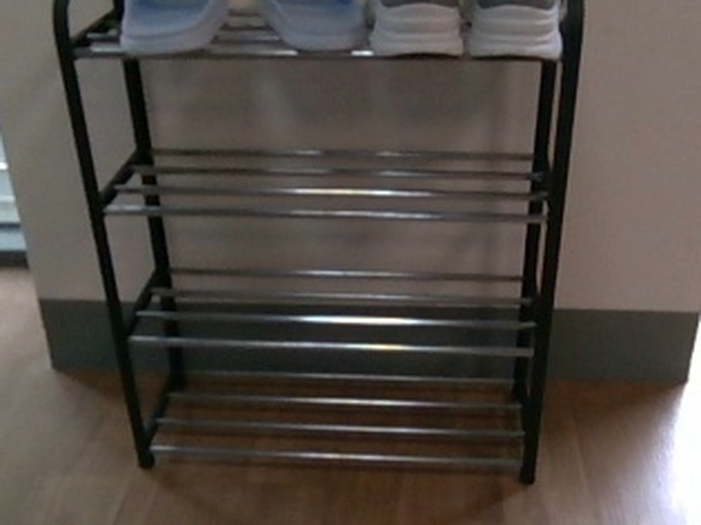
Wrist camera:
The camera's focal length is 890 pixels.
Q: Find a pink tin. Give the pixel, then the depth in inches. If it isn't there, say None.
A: None
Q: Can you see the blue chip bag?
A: no
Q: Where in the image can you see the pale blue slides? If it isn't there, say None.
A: (314, 18)
